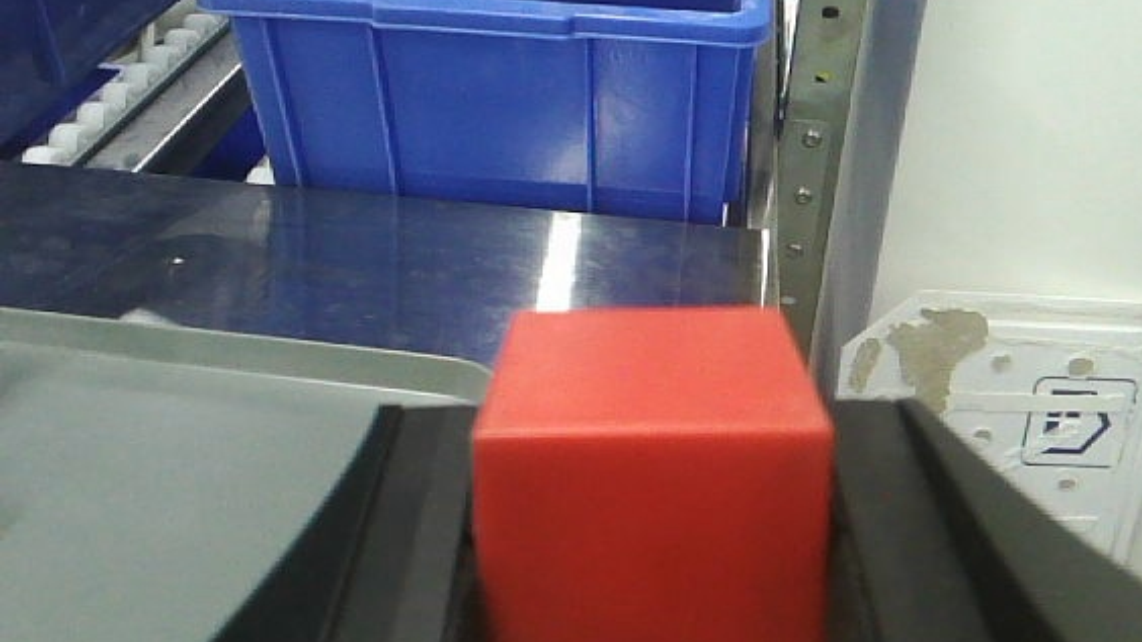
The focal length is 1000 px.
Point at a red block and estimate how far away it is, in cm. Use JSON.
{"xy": [655, 444], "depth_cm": 8.5}
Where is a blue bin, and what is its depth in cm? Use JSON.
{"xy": [582, 82], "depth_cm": 61.2}
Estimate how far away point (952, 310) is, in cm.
88.6
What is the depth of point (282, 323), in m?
0.522
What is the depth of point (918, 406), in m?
0.107
